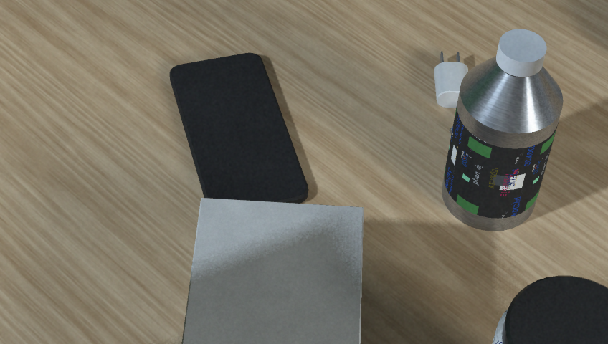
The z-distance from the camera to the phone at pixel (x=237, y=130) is ninety-two centimetres.
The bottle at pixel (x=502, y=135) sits eighty centimetres from the camera.
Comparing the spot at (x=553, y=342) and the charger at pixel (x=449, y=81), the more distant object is the charger at pixel (x=449, y=81).
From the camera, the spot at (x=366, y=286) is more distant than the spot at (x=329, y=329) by thirteen centimetres.
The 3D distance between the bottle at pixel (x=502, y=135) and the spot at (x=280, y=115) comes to twenty centimetres.
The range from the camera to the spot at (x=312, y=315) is seventy-two centimetres.
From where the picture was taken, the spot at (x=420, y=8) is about one hundred two centimetres away.
